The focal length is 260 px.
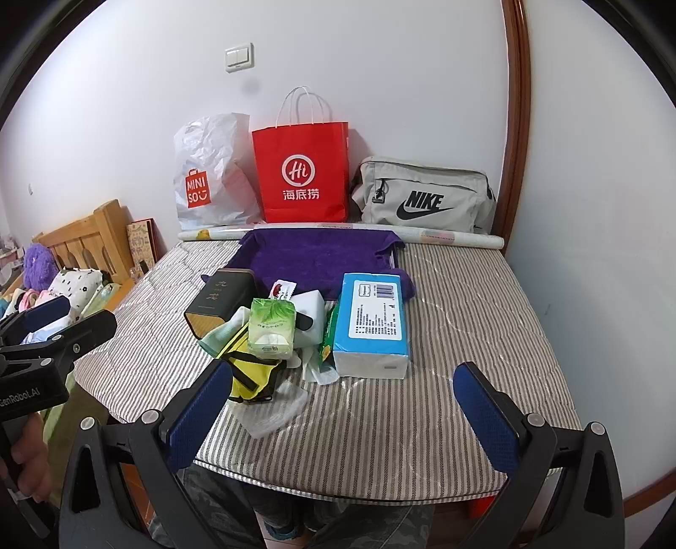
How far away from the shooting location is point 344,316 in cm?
33.6

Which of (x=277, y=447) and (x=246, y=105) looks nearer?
(x=277, y=447)

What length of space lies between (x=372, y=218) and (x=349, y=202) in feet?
0.31

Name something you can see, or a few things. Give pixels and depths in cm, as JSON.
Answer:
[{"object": "blue rectangular tissue pack", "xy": [372, 321], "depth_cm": 32.5}]

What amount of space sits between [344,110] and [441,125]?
0.27m

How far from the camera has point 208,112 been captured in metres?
0.59

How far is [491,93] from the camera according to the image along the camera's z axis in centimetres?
50.0

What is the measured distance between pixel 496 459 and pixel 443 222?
601 mm

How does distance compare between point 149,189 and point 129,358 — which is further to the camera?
point 149,189

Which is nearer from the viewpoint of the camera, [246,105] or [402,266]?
[402,266]

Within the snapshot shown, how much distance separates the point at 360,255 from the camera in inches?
21.91

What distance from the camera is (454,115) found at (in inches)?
22.32

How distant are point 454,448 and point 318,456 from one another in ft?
0.51

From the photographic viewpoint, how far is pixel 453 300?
44.5 cm

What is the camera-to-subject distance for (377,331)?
0.31 meters

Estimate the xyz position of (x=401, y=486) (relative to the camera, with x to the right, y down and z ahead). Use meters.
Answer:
(0.062, 0.211, 0.212)

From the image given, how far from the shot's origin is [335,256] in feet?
1.82

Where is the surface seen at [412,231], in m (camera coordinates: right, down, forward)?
(0.164, -0.132, 0.590)
